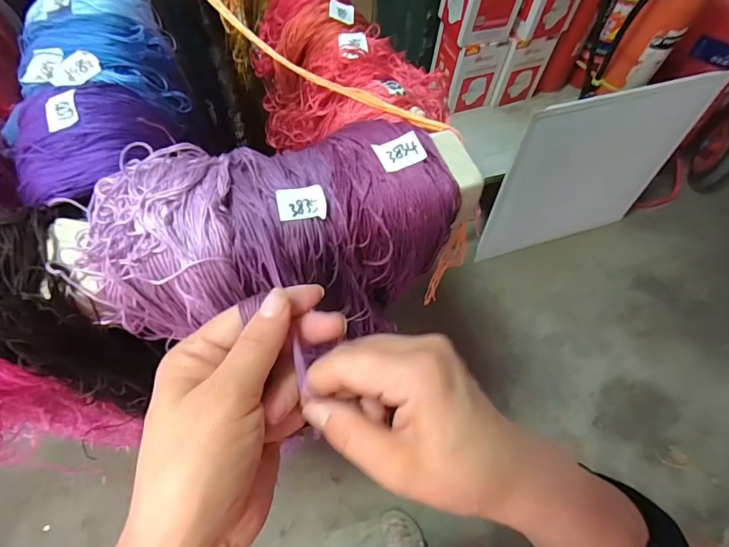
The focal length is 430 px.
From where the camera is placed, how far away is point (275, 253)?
238 mm

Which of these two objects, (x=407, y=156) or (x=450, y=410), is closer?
(x=450, y=410)

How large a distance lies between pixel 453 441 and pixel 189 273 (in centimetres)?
15.4

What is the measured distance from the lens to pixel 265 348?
0.182 m

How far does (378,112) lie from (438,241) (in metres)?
0.123

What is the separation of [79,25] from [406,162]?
25.9 cm

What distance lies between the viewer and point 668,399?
131.5 cm

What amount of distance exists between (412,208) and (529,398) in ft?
3.985

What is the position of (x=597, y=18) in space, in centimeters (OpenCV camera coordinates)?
(56.3, -61.7, 103.3)

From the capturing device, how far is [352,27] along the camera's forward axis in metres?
0.385

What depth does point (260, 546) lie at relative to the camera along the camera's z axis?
1041mm

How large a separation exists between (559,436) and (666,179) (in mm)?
869

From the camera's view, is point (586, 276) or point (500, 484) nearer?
point (500, 484)

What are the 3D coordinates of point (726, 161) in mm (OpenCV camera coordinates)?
(1110, -344, 1311)

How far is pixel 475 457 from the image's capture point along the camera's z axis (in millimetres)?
173

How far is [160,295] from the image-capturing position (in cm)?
23.6

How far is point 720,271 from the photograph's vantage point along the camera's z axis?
1.386 m

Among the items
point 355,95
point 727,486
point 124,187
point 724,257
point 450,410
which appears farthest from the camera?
point 724,257

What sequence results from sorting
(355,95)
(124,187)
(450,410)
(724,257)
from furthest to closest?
1. (724,257)
2. (355,95)
3. (124,187)
4. (450,410)

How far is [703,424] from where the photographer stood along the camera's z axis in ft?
4.173

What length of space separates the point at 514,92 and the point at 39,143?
117.0 cm

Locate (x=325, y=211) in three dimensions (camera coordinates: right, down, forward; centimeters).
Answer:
(-2.2, -3.5, 24.2)
